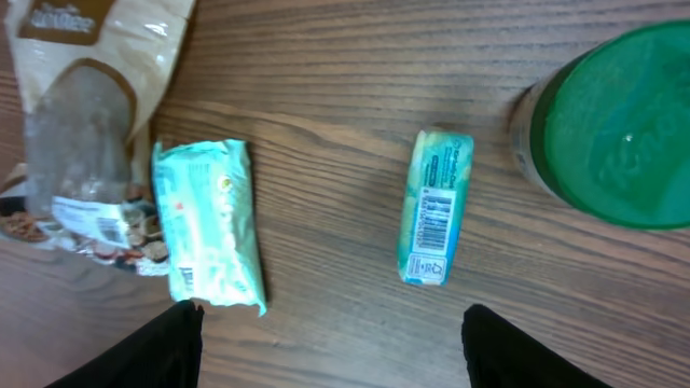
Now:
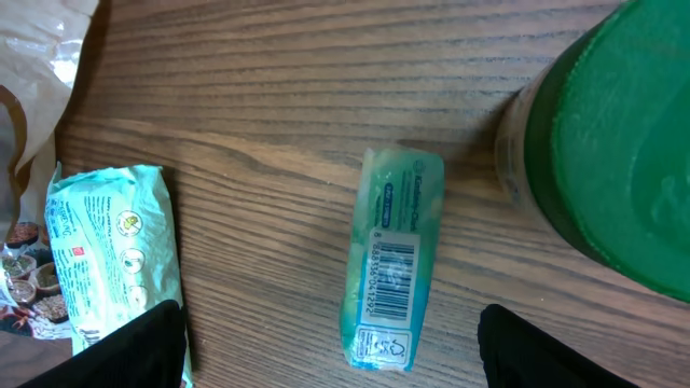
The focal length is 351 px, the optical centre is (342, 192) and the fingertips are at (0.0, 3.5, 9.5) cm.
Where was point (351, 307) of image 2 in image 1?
[406, 241]
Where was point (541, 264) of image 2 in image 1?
[540, 218]
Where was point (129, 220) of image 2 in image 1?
[225, 182]
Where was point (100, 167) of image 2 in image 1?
[193, 140]
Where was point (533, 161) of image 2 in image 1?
[534, 143]
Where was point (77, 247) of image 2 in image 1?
[177, 203]
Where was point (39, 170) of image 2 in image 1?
[140, 143]
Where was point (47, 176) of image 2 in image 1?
[146, 147]
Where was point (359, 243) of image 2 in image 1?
[412, 196]
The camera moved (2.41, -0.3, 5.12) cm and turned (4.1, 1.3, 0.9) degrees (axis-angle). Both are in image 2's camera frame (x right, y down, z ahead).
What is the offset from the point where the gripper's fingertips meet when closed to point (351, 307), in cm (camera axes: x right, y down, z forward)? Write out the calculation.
Same point in image 1: (406, 241)
Lens distortion: small
Corrected for the turn = (406, 241) rotated by (-4.1, -1.3, -0.9) degrees = (400, 266)
Shift in x = 400 - 351 = 49 px
Pixels from centre = 400 - 342 = 58 px
Depth = (focal length * move right - pixels from centre * move ahead) / shift = (351 * 2.41 - 58 * 5.12) / 49 = (845.91 - 296.96) / 49 = 548.95 / 49 = 11.2 cm
Right of the camera = (x - centre x) * depth / focal length = (351 - 342) * 11.2 / 351 = 0.3 cm
Down from the camera = (y - centre y) * depth / focal length = (307 - 192) * 11.2 / 351 = 3.7 cm
Offset = (right, down, depth) - fingertips = (0.3, 3.7, 11.2) - (0.0, 3.5, 9.5) = (0.3, 0.2, 1.7) cm
Is that point where the fingertips would close? maybe
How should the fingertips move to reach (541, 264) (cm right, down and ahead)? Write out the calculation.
Same point in image 1: (540, 218)
Lens distortion: small
Corrected for the turn = (540, 218) rotated by (-4.1, -1.3, -0.9) degrees = (532, 240)
Shift in y = 240 - 264 = -24 px
Pixels from centre = 240 - 192 = 48 px
Depth = (focal length * move down - pixels from centre * move ahead) / shift = (351 * (-0.3) - 48 * 5.12) / (-24) = (-105.3 - 245.76) / (-24) = -351.06 / (-24) = 14.6 cm
Right of the camera = (x - centre x) * depth / focal length = (541 - 342) * 14.6 / 351 = 8.3 cm
Down from the camera = (y - centre y) * depth / focal length = (264 - 192) * 14.6 / 351 = 3.0 cm
Offset = (right, down, depth) - fingertips = (8.3, 3.0, 14.6) - (0.0, 3.5, 9.5) = (8.3, -0.5, 5.1) cm
Is that point where the fingertips would close? no
